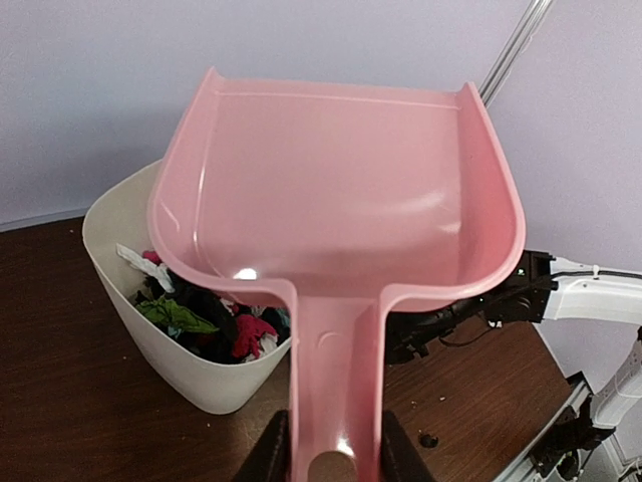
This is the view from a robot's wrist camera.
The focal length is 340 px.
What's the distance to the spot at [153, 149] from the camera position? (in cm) 53.0 centimetres.
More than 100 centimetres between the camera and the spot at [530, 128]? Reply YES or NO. NO.
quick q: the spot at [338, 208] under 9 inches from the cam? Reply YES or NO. YES.
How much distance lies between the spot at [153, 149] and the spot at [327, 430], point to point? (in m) 0.595 metres.
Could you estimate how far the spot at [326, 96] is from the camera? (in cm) 15.8 centimetres.
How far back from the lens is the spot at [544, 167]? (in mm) 682 millimetres.
